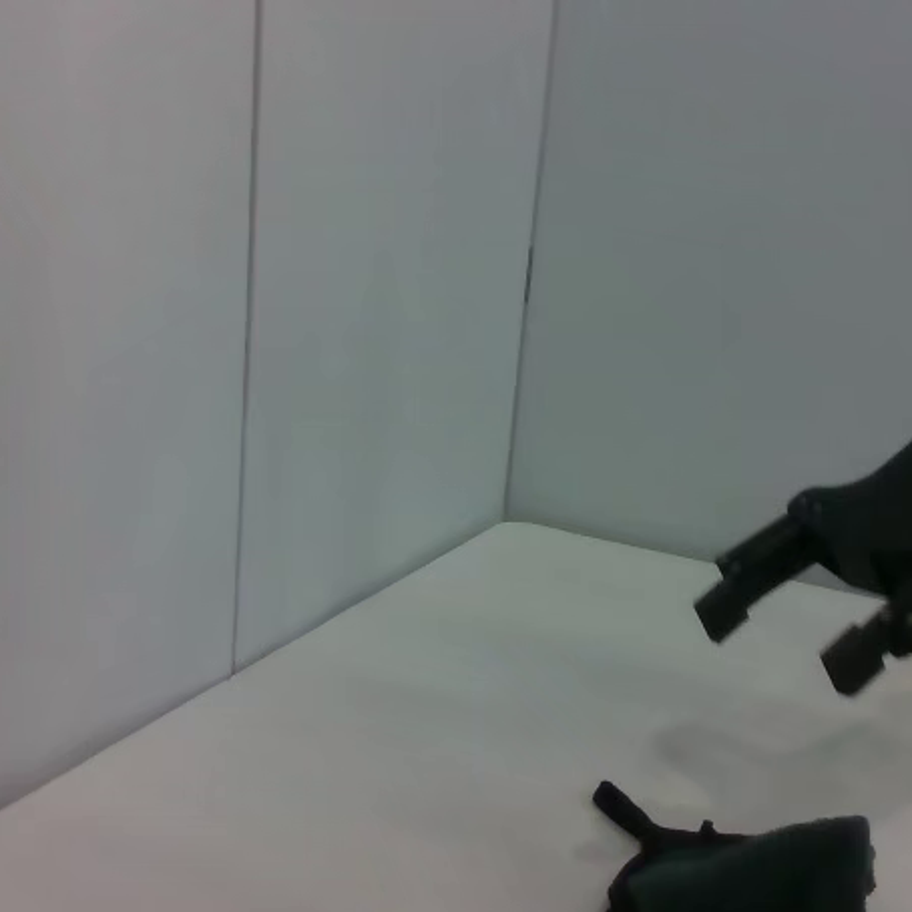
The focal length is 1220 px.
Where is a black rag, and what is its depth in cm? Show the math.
Location: (706, 894)
Edge pixels: (619, 873), (872, 873)
Apparent span = 872 - 619 = 253 px
Real span: about 10.5 cm
Distance from the camera = focal length * real span / apparent span = 1220 * 10.5 / 253 = 50.6 cm
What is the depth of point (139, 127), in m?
0.541
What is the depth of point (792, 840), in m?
0.519
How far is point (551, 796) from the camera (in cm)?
60.1
